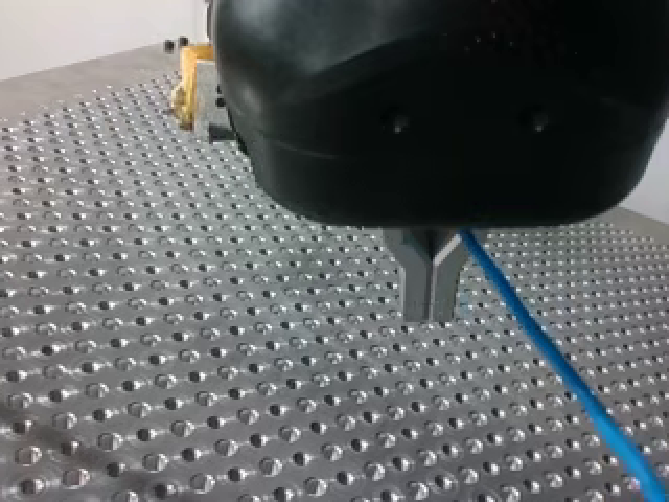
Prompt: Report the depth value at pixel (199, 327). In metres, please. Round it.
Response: around 0.33 metres

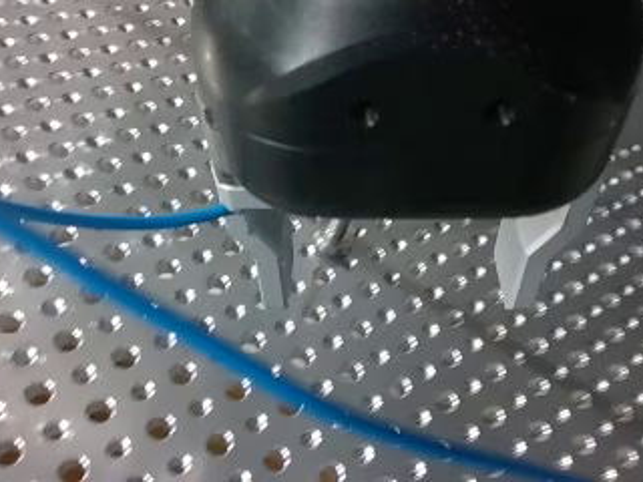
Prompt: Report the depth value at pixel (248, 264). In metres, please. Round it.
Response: around 0.25 metres

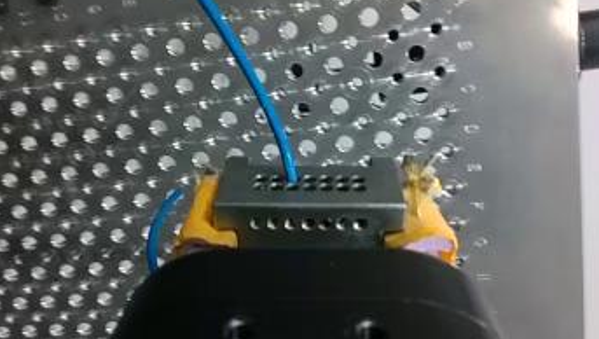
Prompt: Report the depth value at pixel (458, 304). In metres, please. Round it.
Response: around 0.08 metres

